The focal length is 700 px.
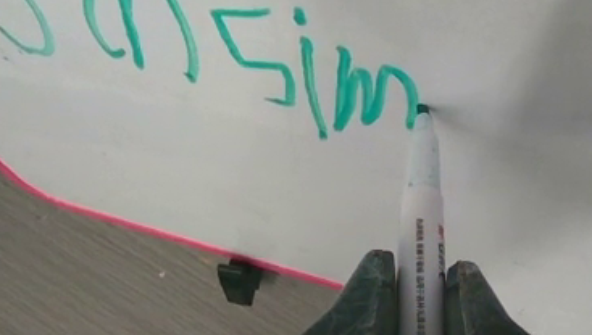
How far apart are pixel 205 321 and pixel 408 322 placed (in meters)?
0.30

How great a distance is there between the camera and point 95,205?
1.234ft

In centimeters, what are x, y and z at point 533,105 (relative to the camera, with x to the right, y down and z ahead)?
(5.9, -1.6, 16.7)

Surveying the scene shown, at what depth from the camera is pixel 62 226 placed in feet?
1.42

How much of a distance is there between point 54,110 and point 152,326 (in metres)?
0.17

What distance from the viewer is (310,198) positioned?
270mm

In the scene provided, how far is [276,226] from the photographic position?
0.31 m

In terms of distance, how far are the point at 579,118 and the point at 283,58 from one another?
0.267 ft

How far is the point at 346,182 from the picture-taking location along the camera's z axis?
246 mm

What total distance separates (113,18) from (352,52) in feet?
0.25

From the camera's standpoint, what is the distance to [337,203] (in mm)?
264

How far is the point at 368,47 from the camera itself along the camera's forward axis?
0.573ft

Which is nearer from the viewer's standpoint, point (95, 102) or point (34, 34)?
point (34, 34)

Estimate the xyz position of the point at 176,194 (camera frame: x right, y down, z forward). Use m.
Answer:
(-0.050, 0.012, 0.324)

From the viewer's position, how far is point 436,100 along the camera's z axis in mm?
181

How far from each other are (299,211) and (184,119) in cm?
6.1

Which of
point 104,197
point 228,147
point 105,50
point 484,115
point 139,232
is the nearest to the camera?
point 484,115

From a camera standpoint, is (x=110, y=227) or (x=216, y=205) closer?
(x=216, y=205)

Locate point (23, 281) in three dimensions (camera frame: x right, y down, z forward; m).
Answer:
(-0.157, 0.068, 0.449)

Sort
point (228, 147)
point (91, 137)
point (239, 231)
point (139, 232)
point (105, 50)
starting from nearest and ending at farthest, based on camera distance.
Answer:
1. point (105, 50)
2. point (228, 147)
3. point (91, 137)
4. point (239, 231)
5. point (139, 232)

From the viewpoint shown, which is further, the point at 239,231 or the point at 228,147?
the point at 239,231

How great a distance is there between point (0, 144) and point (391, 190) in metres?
0.20

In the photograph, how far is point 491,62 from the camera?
0.524ft
